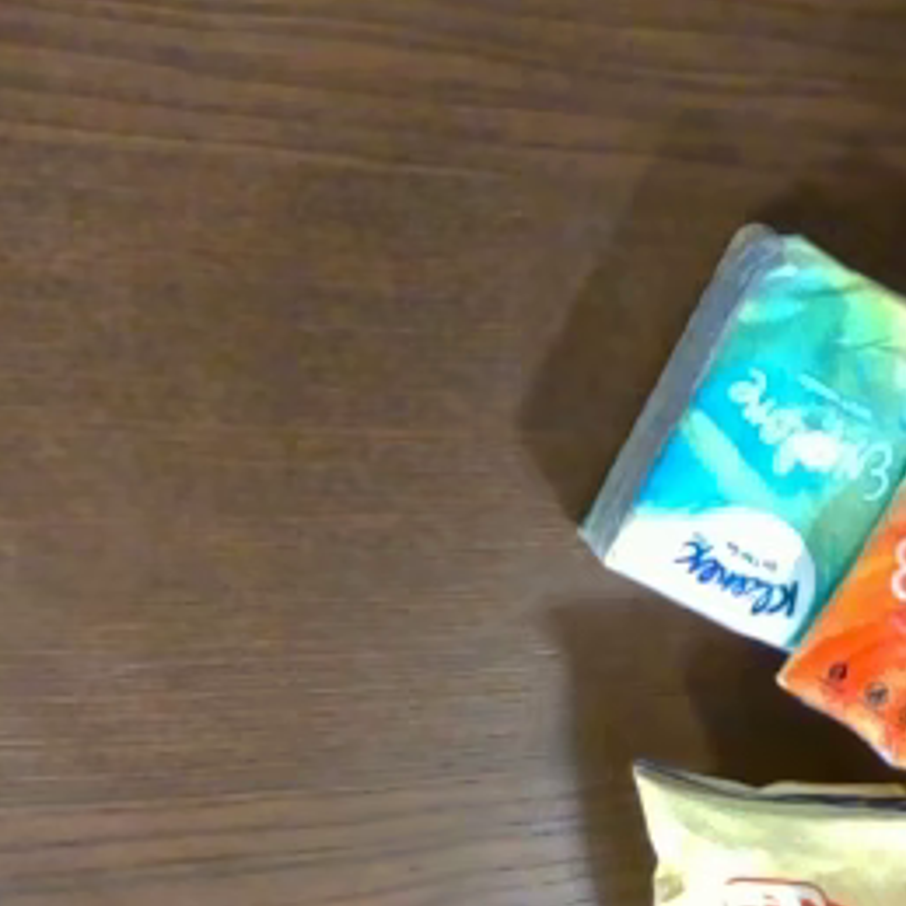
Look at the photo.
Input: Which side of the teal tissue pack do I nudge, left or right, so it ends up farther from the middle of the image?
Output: left
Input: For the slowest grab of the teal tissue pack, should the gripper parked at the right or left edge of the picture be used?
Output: left
